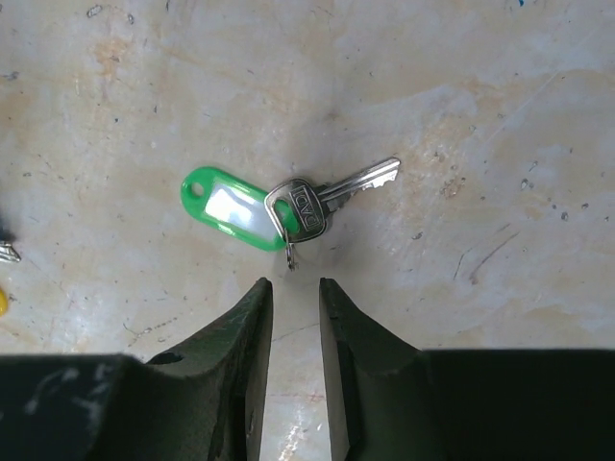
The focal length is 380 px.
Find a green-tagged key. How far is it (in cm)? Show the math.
Position in the image: (221, 201)
Opposite edges: (183, 182), (274, 226)
Size in pixels = √((274 − 183)² + (226 − 182)²) = 101 px
True size ≈ 4.0 cm
Distance from the camera = focal length × true size ÷ size in pixels = 380 × 4.0 ÷ 101 = 15.0 cm
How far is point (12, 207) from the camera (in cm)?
16.0
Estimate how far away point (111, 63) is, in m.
0.136
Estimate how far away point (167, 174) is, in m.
0.149
